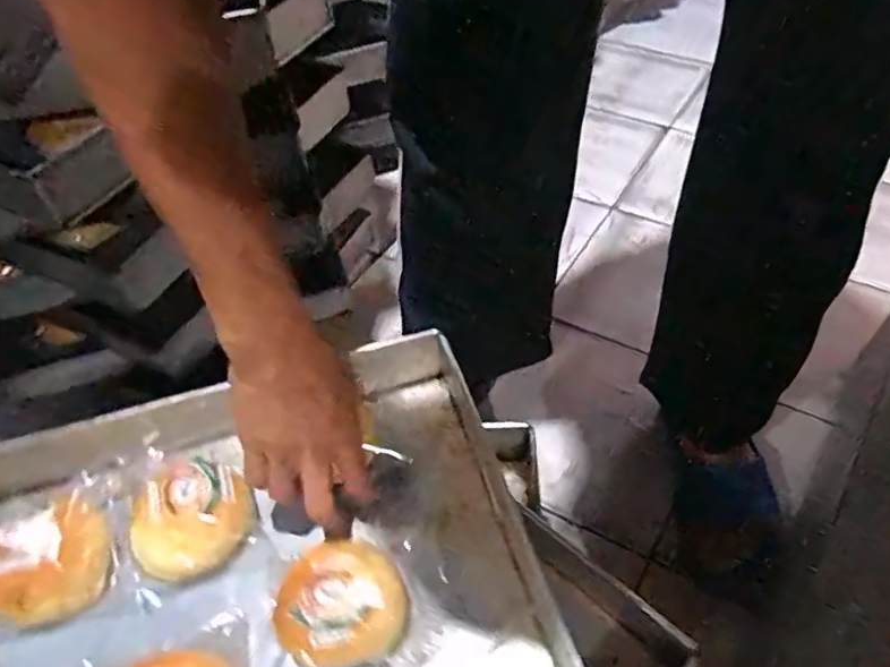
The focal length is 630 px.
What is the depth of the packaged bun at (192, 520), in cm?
49.5
